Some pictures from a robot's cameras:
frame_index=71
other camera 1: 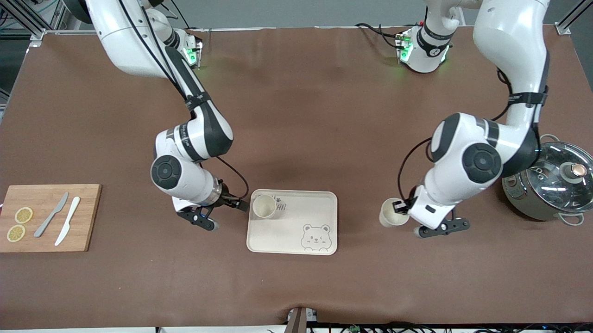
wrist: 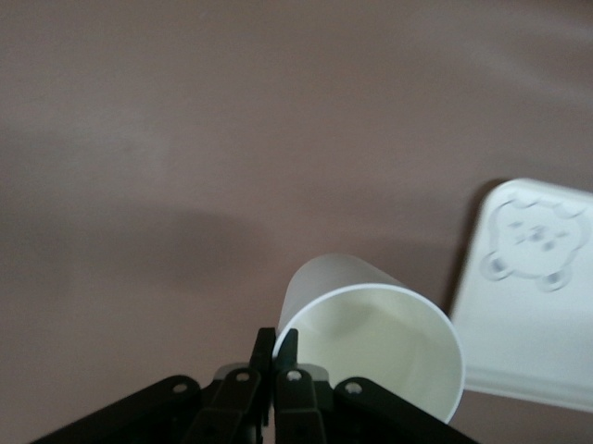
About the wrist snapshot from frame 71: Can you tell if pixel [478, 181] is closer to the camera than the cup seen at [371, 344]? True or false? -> false
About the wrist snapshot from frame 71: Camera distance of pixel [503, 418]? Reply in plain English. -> The depth is 15.4 inches.
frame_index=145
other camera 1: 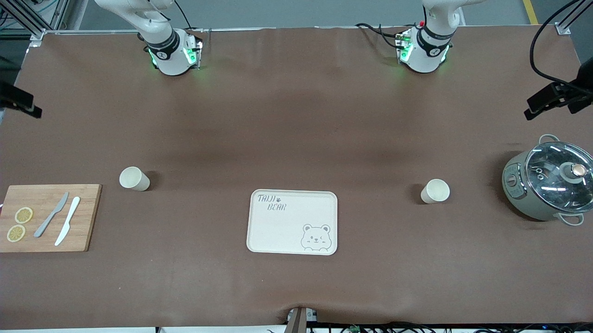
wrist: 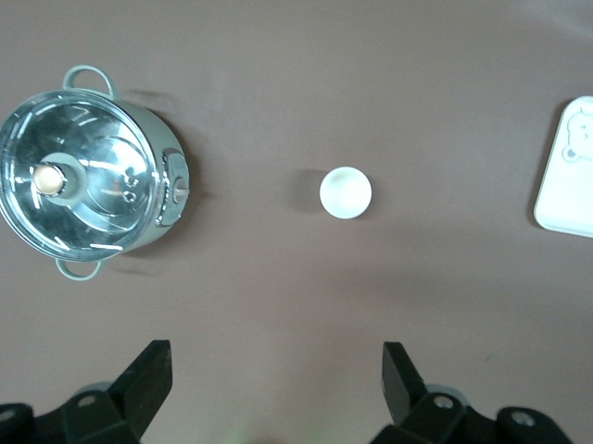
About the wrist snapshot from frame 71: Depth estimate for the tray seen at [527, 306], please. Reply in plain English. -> It's about 14.5 inches away.
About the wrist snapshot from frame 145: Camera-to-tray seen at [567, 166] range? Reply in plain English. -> Somewhere near 23.5 inches.
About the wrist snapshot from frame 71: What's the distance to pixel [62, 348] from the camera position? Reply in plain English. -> 14.1 inches from the camera.
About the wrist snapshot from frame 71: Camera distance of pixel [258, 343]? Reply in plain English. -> I'd estimate 5.8 inches.
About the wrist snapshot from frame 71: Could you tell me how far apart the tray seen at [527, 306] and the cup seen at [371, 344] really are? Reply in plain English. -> Around 10.0 inches.
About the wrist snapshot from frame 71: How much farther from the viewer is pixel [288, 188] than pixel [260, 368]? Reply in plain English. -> by 8.6 inches
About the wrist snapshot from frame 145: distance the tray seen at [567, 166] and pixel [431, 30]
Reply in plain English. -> Roughly 12.7 inches.
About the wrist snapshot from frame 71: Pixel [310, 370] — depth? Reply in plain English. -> Close to 5.1 inches.
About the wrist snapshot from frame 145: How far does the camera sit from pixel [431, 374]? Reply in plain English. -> I'd say 26.2 inches.
